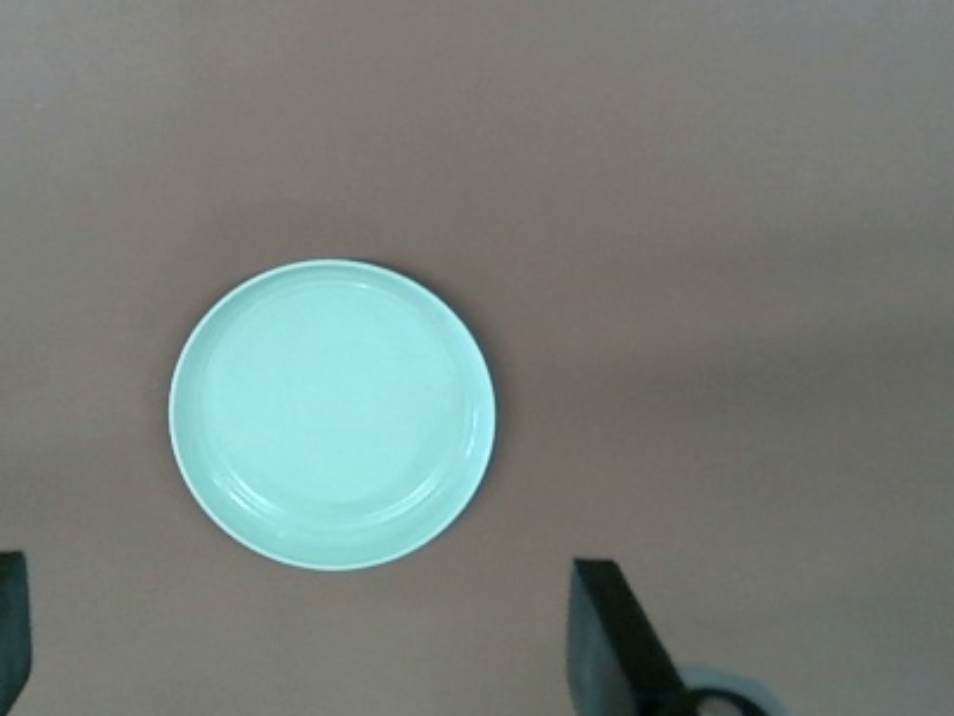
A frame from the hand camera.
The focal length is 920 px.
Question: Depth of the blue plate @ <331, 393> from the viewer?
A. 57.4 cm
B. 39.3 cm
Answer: A. 57.4 cm

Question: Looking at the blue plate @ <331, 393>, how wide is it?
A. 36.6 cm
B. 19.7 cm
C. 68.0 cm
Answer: B. 19.7 cm

